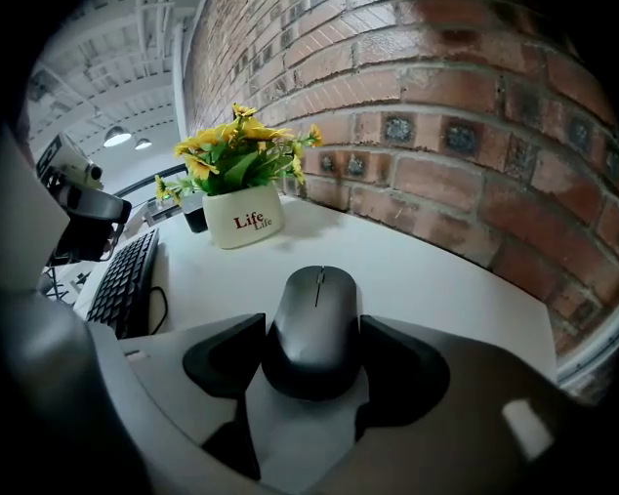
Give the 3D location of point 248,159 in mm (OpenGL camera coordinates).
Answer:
(-63, 91, -132)

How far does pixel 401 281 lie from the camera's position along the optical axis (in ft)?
0.45

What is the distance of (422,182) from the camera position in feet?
0.50

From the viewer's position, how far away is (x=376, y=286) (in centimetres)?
13.6

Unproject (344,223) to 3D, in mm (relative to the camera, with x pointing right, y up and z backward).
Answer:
(58, 41, -240)

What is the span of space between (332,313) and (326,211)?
0.22 metres

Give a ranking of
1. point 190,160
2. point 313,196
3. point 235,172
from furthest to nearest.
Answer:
point 313,196 > point 235,172 > point 190,160

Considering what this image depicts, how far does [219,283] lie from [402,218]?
10.34 inches

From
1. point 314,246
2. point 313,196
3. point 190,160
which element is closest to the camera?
point 190,160

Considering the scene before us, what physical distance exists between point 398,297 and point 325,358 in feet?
0.30

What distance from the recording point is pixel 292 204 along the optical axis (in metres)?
0.33

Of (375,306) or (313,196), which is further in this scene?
(313,196)

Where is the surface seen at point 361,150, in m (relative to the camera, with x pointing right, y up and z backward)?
(0.080, 0.148, -0.194)

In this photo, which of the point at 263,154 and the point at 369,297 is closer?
the point at 369,297

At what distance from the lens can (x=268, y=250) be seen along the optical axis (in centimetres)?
19.4

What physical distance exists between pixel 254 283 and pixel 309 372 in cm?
10.6

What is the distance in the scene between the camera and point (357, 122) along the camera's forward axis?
0.569 ft

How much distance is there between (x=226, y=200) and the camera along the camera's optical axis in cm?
16.8

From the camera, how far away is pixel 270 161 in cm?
15.5

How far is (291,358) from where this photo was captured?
0.237 ft

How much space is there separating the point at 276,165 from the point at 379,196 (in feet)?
0.52

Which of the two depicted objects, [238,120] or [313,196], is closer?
[238,120]

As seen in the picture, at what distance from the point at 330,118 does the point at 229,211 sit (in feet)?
0.73
